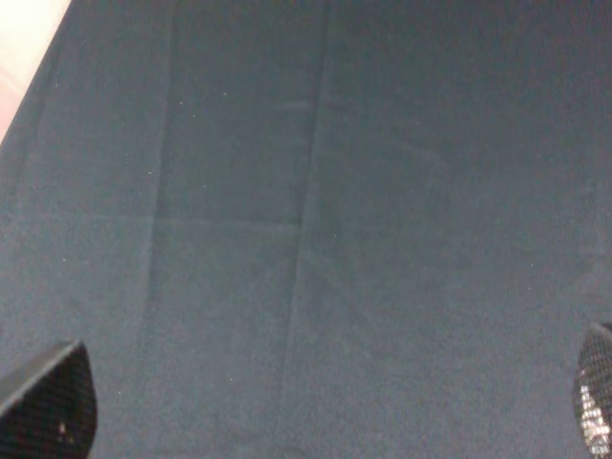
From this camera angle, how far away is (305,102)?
0.470 m

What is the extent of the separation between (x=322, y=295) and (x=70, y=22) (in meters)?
0.337

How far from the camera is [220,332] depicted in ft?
1.217

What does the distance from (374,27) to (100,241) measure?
0.977ft

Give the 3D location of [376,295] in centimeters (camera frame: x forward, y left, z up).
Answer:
(38.5, -4.7, -4.6)

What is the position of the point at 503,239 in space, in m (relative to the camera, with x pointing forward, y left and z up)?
(0.407, -0.138, -0.009)

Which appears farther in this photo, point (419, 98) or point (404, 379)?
point (419, 98)

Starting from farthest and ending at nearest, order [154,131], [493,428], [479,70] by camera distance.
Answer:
[479,70] > [154,131] > [493,428]

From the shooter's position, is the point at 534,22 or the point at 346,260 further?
the point at 534,22

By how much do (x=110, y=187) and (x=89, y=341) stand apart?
0.116m

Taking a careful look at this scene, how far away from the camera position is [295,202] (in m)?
0.422

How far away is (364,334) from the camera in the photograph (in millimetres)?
371

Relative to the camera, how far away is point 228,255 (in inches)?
15.68

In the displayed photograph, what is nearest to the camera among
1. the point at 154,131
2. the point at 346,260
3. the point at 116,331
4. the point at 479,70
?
the point at 116,331

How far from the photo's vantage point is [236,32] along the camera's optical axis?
511 millimetres

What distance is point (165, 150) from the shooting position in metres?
0.443

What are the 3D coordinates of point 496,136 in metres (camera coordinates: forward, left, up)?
(0.454, -0.149, 0.070)

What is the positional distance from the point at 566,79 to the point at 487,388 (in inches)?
10.88

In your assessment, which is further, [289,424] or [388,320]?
[388,320]

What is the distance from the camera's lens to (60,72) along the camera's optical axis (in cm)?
48.3

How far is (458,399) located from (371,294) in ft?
0.273

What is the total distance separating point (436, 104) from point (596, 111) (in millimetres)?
126

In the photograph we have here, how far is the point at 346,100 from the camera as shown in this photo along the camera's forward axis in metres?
0.472
